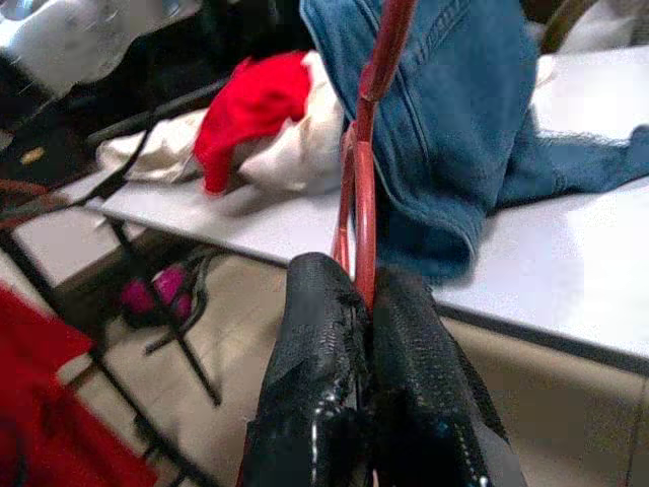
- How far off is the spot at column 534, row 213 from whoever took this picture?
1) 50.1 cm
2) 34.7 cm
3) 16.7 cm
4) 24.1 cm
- 2) 34.7 cm
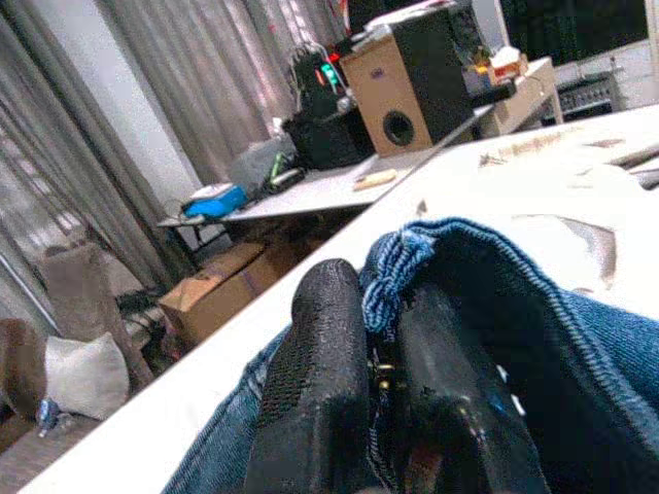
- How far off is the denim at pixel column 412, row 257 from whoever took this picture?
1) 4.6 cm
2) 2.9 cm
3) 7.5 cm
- 3) 7.5 cm
